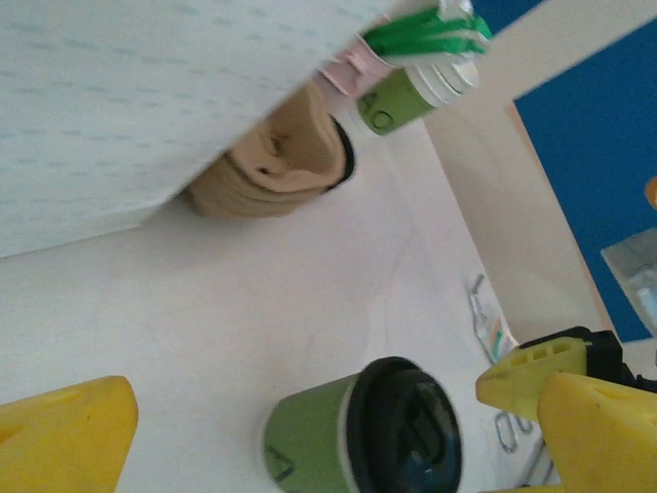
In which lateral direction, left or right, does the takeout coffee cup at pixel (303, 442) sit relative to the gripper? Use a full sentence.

The lateral correction needed for the takeout coffee cup at pixel (303, 442) is to the left.

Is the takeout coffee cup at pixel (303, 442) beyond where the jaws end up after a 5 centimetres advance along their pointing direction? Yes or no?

yes

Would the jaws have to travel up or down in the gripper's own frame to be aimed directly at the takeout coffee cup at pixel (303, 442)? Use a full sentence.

For pointing at the takeout coffee cup at pixel (303, 442), the required vertical shift in the end effector's frame is down.

